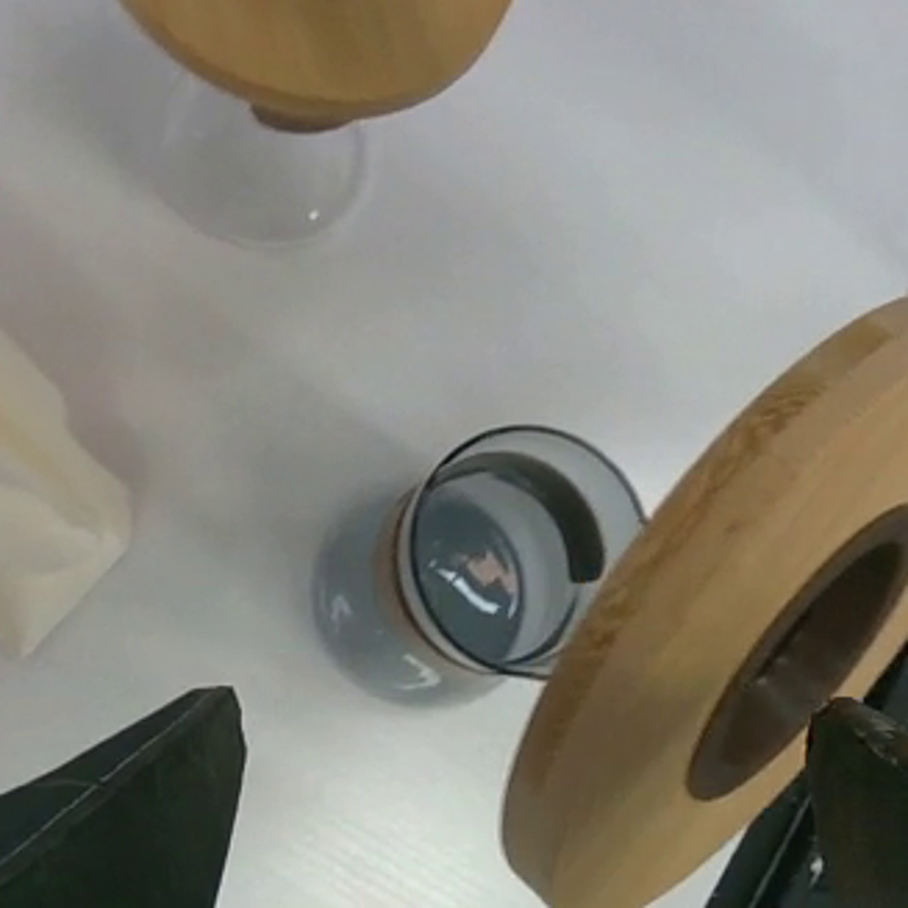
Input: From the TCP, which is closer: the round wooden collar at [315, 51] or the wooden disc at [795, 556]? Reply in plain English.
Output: Of the round wooden collar at [315, 51] and the wooden disc at [795, 556], the fingers are closer to the wooden disc.
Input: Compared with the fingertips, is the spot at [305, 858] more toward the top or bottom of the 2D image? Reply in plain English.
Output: The spot at [305, 858] is nearer the bottom of the 2D image than the fingertips.
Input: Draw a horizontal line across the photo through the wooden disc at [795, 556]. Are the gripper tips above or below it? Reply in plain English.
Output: In the photo, the gripper tips are below the wooden disc at [795, 556].
